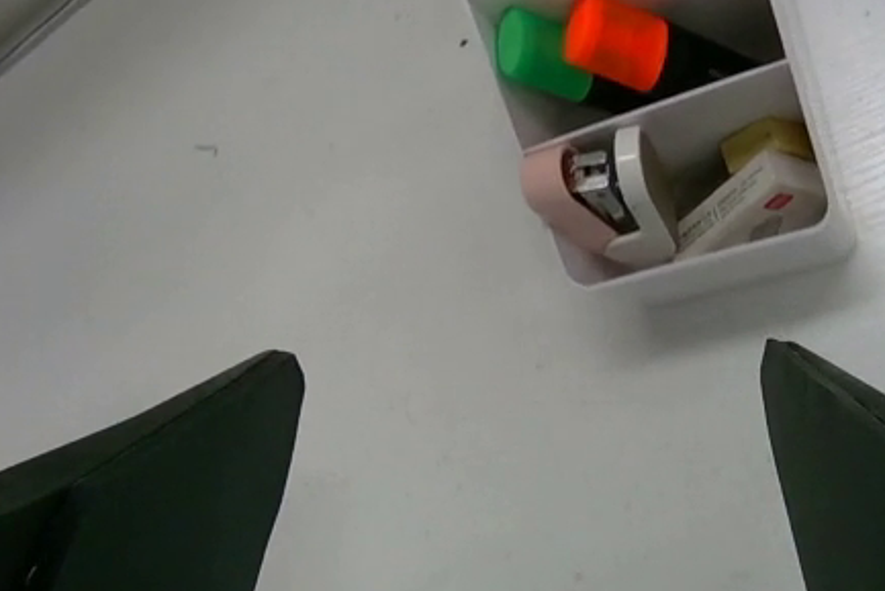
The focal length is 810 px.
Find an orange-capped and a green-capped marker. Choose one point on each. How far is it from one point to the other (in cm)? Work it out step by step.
Orange-capped: at (616, 39), depth ≈ 27.1 cm
Green-capped marker: at (528, 43), depth ≈ 26.7 cm
Difference in the image plane ≈ 2.9 cm
Depth difference = 27.1 − 26.7 = 0.4 cm
Straight-line distance = √(difference in the image plane² + depth difference²) = √(2.9² + 0.4²) = 2.9 cm
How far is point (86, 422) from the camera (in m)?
0.496
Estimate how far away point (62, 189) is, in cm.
54.1
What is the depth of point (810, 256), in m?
0.285
